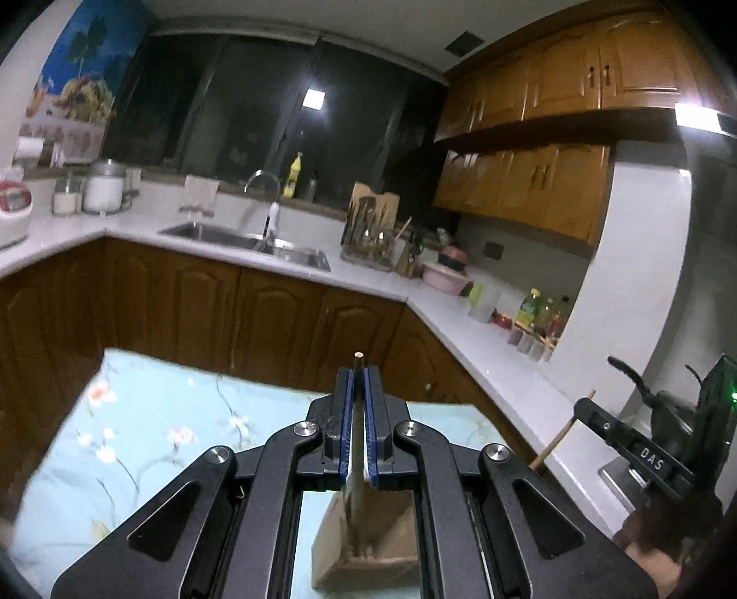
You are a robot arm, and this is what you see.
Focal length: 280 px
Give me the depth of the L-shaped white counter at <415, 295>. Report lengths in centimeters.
Around 131.2 centimeters.
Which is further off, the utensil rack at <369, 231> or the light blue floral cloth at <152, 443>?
It's the utensil rack.
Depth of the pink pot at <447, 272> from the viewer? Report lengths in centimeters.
Close to 153.9 centimeters.
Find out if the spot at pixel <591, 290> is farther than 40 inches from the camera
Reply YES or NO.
NO.
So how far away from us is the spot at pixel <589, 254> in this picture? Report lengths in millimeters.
773 millimeters, roughly.
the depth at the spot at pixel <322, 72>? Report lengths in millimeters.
1421 millimeters from the camera.
